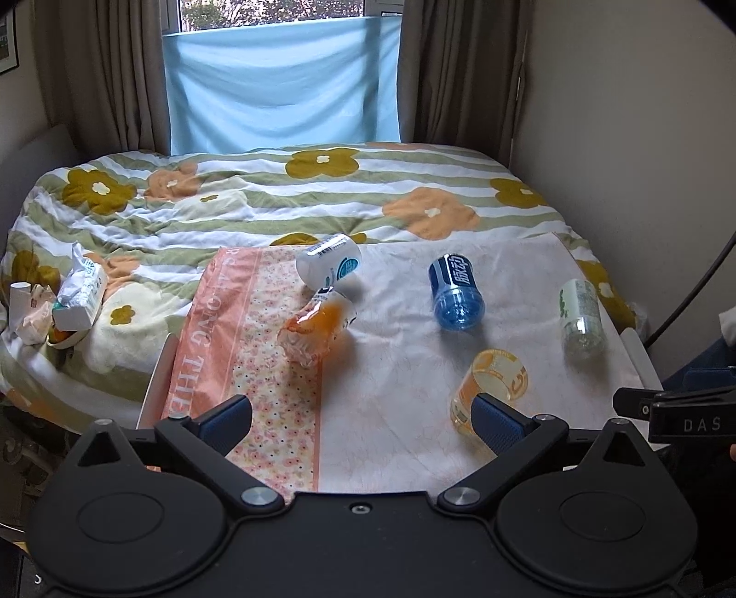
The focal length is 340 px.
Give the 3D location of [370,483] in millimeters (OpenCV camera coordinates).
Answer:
(9, 157, 302)

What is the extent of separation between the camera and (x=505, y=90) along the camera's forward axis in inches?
46.70

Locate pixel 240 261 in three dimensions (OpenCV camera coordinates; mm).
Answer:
(-189, -90, 512)

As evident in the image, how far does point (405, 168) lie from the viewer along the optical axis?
1.127 m

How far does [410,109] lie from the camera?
1.345m

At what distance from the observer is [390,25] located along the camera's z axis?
1.108 m

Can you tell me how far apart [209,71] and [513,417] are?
1.729 m

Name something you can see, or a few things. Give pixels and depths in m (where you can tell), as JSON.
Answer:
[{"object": "clear yellow-orange plastic cup", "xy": [491, 384]}, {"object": "floral bedspread", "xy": [276, 193], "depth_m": 1.023}, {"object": "clear green-labelled bottle", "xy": [579, 317]}, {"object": "white container", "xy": [328, 267], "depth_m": 0.443}, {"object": "orange bottle", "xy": [318, 326], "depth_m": 0.365}, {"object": "blue bottle", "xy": [456, 291], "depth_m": 0.401}]

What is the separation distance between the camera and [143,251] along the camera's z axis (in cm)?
85.3

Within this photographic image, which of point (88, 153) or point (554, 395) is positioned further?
point (88, 153)

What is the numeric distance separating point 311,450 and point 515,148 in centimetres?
157.7

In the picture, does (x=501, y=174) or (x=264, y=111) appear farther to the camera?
(x=264, y=111)

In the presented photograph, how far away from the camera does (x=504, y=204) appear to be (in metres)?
0.998

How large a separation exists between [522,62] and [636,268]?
100.6 centimetres

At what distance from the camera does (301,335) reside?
14.05 inches

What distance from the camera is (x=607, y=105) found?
73.1cm

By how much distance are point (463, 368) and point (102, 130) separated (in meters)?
1.717

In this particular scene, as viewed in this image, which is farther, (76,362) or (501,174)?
(501,174)
